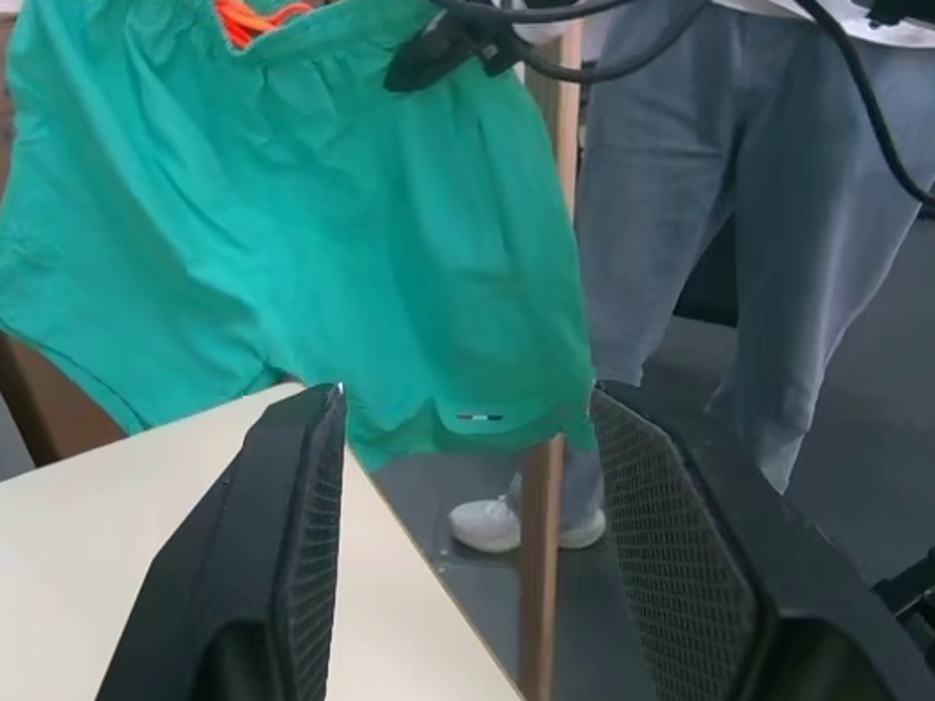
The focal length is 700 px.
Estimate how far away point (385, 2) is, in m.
0.39
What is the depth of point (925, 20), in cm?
30.7
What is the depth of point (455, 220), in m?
0.45
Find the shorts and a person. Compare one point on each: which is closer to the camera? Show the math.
Shorts: at (291, 233), depth ≈ 48.2 cm
Person: at (804, 197), depth ≈ 74.7 cm
Depths: 48.2 < 74.7
Closer to the camera: shorts
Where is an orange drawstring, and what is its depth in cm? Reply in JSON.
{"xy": [249, 13], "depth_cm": 42.9}
